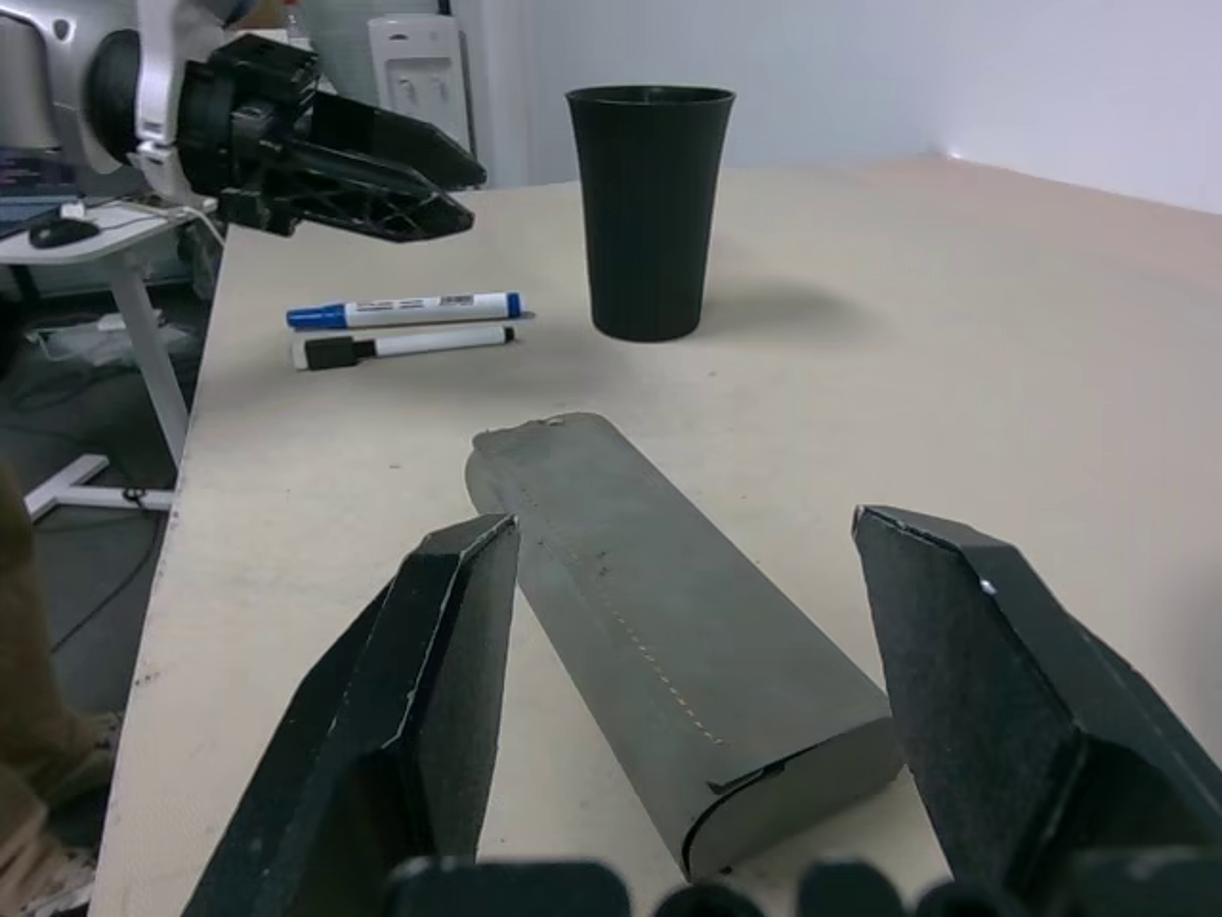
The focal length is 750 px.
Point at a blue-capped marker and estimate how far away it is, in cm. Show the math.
Pixel: (485, 306)
Opposite edges: (287, 319), (521, 305)
Size in the image = √((521 - 287)² + (319 - 305)²) = 234 px
True size ≈ 12.3 cm
Depth = focal length × true size / size in the image = 750 × 12.3 / 234 = 39.4 cm
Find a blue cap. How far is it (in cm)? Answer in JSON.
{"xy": [329, 316], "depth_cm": 39.1}
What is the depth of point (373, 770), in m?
0.060
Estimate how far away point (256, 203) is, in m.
0.276
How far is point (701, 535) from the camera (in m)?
0.197
